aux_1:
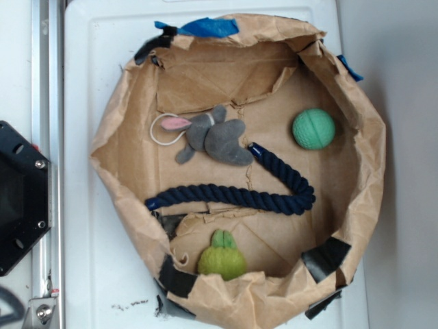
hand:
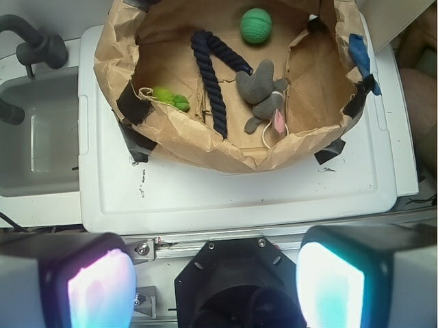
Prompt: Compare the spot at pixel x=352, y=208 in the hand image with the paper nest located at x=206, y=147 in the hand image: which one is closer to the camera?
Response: paper nest located at x=206, y=147 in the hand image

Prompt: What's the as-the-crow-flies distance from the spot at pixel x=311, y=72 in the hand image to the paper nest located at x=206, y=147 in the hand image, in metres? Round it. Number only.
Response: 0.21

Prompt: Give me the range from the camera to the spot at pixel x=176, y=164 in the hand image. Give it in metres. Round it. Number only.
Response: 0.28

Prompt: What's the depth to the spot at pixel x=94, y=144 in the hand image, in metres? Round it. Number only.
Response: 0.29

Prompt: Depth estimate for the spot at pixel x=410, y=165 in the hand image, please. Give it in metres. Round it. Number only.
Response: 0.27

